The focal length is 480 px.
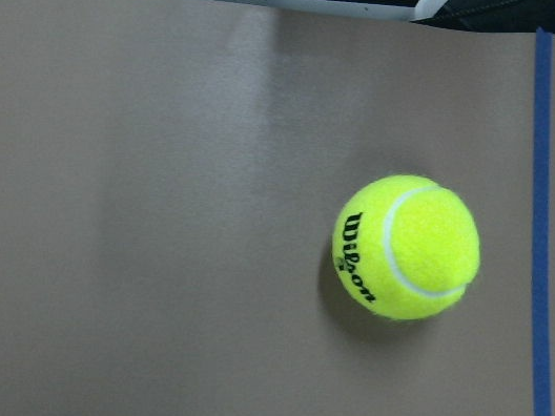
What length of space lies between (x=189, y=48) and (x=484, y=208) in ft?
0.644

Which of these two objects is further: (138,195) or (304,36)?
(304,36)

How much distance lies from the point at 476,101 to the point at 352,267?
14.7 centimetres

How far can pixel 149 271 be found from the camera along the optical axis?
0.843 ft

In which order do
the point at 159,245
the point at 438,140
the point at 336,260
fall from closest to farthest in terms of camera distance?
the point at 336,260 → the point at 159,245 → the point at 438,140

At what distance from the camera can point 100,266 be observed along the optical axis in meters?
0.255

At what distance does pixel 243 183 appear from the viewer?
0.273 metres

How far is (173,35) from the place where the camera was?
0.943ft

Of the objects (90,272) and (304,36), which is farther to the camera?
(304,36)

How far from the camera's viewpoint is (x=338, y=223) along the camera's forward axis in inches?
9.46

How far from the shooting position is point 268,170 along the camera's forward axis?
0.905 ft

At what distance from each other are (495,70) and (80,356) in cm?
29.2

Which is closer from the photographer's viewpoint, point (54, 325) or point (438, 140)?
point (54, 325)

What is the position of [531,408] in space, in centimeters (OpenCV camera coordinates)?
(13.7, 10.8, 26.3)

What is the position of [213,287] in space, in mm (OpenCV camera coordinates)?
(-34, 42, 259)

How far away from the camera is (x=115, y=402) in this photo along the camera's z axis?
0.242 meters

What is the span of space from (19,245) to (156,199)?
75 mm

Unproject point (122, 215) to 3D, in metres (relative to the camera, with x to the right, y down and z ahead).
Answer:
(-0.084, 0.004, 0.262)

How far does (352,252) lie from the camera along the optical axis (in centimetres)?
22.4

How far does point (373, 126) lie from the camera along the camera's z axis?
288 millimetres

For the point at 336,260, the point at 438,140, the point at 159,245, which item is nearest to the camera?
the point at 336,260

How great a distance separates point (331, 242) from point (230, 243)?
5.6cm

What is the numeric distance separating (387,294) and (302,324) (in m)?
0.060
